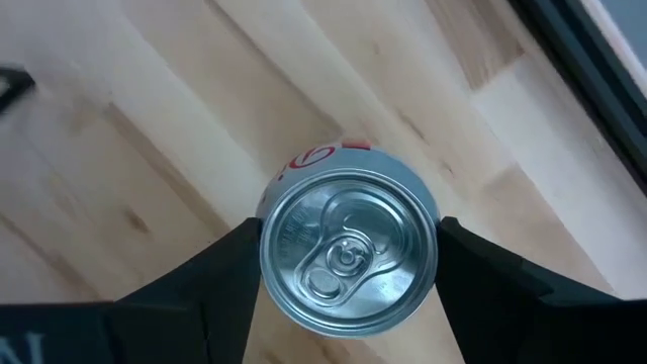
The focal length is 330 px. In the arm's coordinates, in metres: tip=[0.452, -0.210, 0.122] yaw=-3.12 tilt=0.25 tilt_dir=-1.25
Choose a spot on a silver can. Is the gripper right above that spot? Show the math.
Silver can: pixel (348, 251)
Where the gripper would land: (353, 236)
Error right in the image ≈ -0.002 m
Error up in the image ≈ -0.003 m
Image right, in the arm's axes = (cos(yaw), sin(yaw)) = (cos(-3.12), sin(-3.12)) = (-1.000, -0.022)
Image up, in the arm's axes = (-sin(yaw), cos(yaw)) = (0.022, -1.000)
Move = error right × image right + error up × image up = -0.002 × (-1.000, -0.022) + (-0.003) × (0.022, -1.000) = (0.002, 0.003) m
Goal = tip + move = (0.452, -0.210) + (0.002, 0.003) = (0.454, -0.207) m
Distance to move = √(0.002² + 0.003²) = 0.004 m
Lined up (within 0.02 m)? 0.004 < 0.02, so yes
